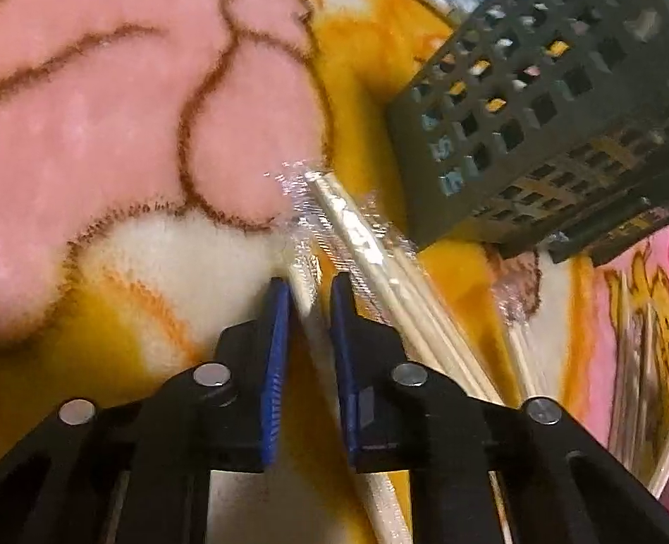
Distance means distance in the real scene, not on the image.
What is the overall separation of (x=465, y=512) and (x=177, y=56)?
0.149 metres

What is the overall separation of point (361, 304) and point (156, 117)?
0.284 ft

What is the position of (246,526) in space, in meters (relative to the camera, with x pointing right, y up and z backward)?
(-0.021, -0.067, -0.098)

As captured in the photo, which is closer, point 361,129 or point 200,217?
point 200,217

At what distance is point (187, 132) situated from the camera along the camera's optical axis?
122 millimetres

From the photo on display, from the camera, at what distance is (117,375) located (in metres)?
0.094

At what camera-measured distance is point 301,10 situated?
17.0 cm

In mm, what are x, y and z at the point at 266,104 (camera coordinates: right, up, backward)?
(-24, 58, -142)

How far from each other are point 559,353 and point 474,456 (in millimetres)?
156

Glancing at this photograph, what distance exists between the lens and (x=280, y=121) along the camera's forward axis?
143 millimetres

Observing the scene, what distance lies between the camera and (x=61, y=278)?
92mm

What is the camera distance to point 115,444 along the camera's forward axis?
0.068 m

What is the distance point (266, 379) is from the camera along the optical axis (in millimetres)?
84

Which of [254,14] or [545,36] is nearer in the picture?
[545,36]

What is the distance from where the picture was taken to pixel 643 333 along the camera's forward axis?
26.5 cm

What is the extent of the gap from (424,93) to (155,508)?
0.164 m

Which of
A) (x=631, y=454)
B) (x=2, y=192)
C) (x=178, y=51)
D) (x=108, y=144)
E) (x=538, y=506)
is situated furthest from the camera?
(x=631, y=454)

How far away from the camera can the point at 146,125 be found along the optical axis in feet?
0.379

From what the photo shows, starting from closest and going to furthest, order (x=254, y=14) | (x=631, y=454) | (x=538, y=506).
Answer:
(x=538, y=506) → (x=254, y=14) → (x=631, y=454)

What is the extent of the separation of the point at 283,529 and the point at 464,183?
11.9 cm

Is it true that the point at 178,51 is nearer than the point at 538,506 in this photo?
No

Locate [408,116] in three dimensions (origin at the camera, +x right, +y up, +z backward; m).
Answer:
(0.031, 0.062, -0.166)

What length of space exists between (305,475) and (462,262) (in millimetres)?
103
